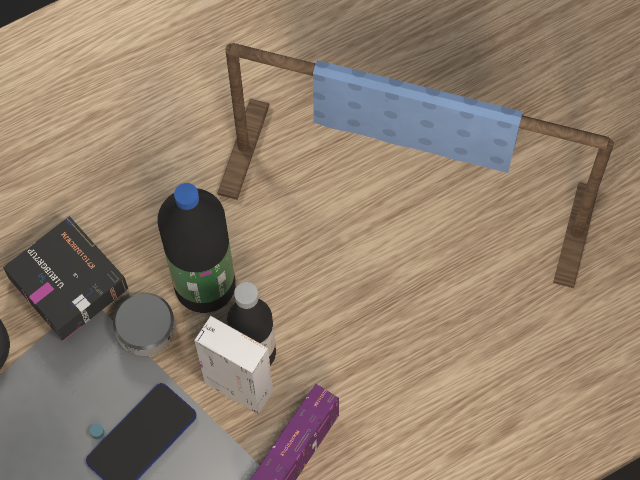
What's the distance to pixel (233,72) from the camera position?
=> Around 2.17 meters.
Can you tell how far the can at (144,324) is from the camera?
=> Around 2.27 meters.
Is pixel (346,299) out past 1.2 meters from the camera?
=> Yes.
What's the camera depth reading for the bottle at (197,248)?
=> Around 2.10 meters.
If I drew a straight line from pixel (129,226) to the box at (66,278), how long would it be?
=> Around 0.14 meters.
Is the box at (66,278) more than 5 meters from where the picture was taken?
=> No.
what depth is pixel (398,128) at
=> Around 2.17 meters.
